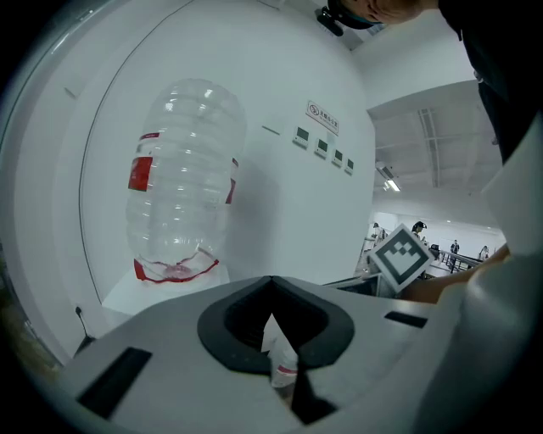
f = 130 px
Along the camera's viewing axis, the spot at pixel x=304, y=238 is 61.7 cm out.
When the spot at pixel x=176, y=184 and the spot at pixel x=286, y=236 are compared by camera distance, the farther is the spot at pixel x=286, y=236.
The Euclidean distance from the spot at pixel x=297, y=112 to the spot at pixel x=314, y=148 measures 20.2 cm.
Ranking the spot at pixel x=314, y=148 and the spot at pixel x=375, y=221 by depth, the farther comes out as the spot at pixel x=375, y=221.
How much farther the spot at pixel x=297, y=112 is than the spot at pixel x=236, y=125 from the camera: 28.3 cm.
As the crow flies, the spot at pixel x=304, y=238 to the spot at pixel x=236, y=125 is 54.6 cm.
